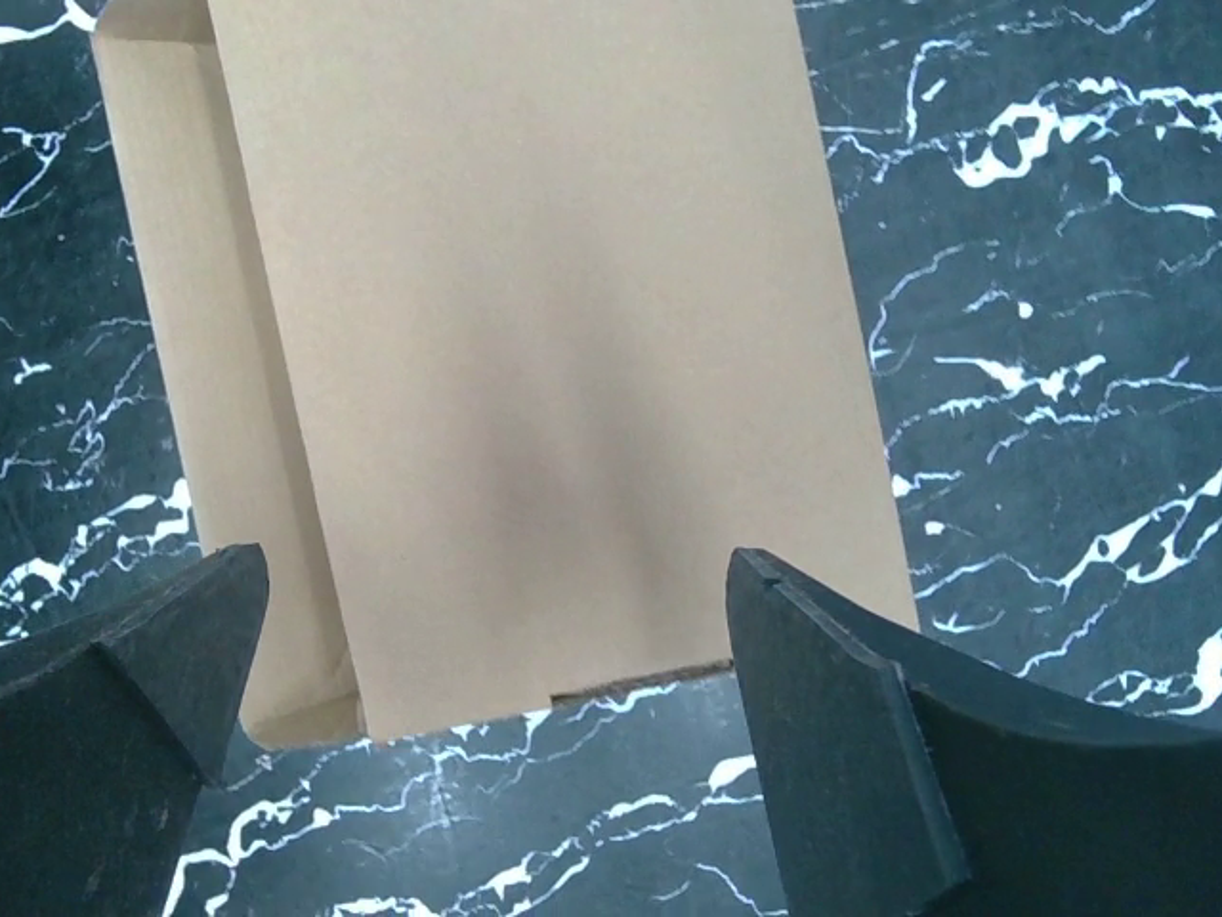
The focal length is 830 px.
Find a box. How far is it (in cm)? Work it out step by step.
Location: (484, 211)
Endpoints: (169, 387), (841, 246)
Apparent size = sqrt((841 - 169)^2 + (387 - 246)^2) = 687 px
Actual size: about 23.5 cm
Depth = focal length * actual size / apparent size = 830 * 23.5 / 687 = 28.4 cm
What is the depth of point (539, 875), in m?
0.332
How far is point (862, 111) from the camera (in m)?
0.316
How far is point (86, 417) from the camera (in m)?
0.331
